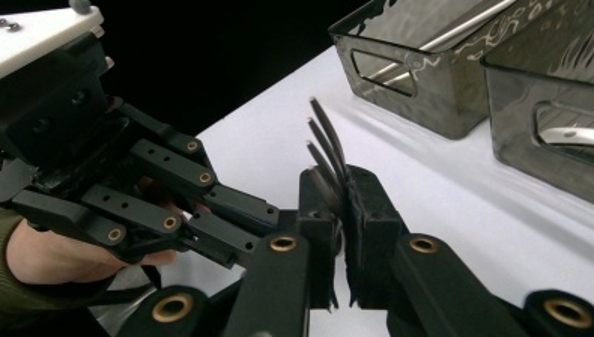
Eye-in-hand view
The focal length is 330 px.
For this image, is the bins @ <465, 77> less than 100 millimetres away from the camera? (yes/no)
no
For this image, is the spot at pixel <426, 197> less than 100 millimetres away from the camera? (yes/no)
no
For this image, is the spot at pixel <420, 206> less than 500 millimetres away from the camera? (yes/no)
yes
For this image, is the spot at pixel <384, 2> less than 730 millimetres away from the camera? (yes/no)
yes
